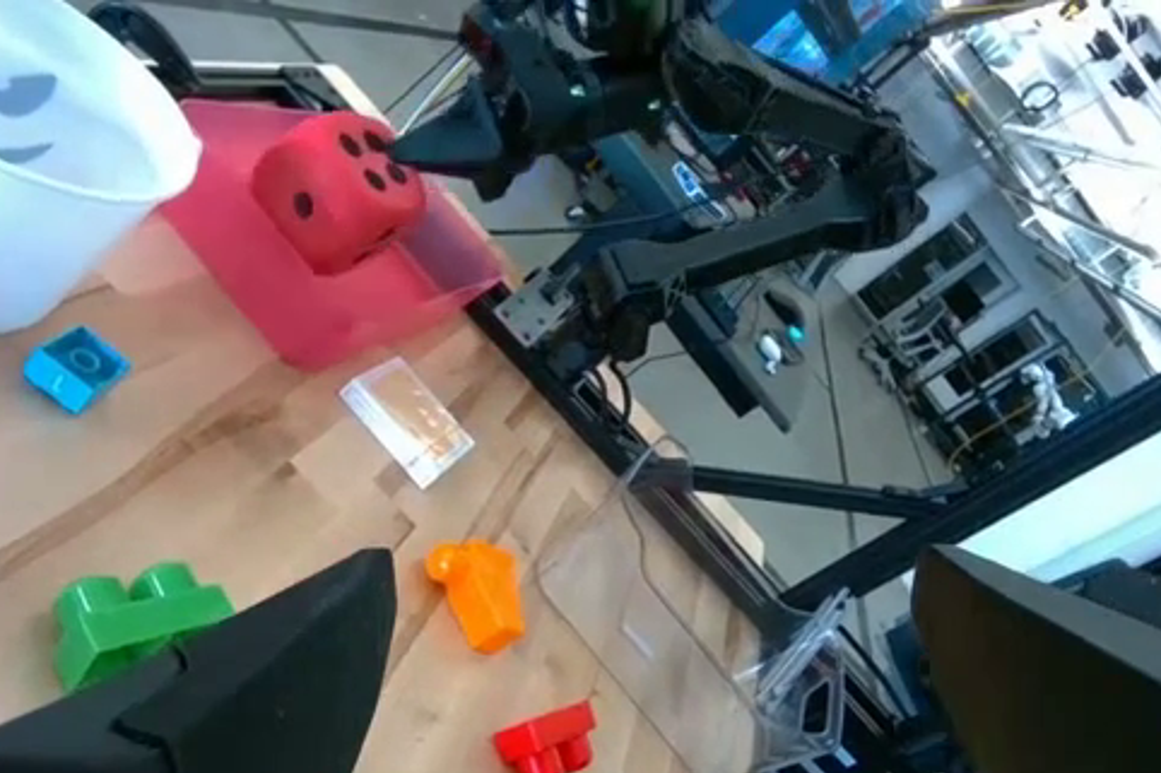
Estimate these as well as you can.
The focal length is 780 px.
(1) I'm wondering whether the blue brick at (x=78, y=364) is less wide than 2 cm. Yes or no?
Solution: no
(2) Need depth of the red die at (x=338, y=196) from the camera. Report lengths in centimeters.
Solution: 48.3 cm
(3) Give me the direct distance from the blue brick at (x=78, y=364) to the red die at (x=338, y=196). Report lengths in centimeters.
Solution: 18.1 cm
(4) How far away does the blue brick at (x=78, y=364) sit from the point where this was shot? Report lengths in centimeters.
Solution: 38.2 cm
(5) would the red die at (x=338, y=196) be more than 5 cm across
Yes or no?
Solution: yes
